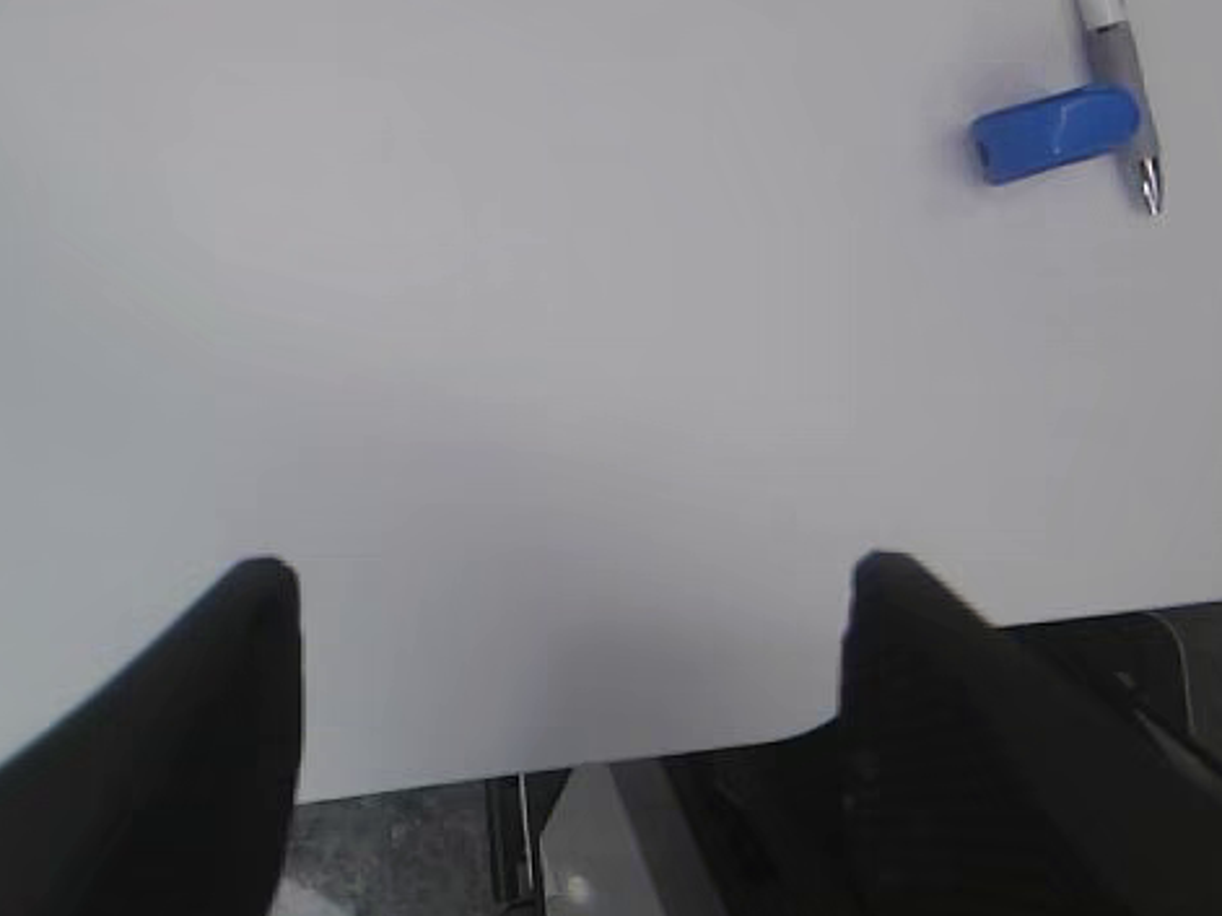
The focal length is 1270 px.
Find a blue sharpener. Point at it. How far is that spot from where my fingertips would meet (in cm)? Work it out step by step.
Where the fingertips would meet: pixel (572, 647), depth ≈ 12.0 cm
Blue sharpener: pixel (1028, 138), depth ≈ 34.4 cm
Ahead = object depth − fingertip depth = 34.4 − 12.0 = 22.4 cm
Right of the fingertips ≈ 12.6 cm
Down from the fingertips ≈ -7.8 cm
Distance = √(ahead² + right² + down²) = √(22.4² + 12.6² + (-7.8)²) = 26.9 cm
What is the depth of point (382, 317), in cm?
36.0
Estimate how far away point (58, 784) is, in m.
0.080
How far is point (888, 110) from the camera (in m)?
0.373
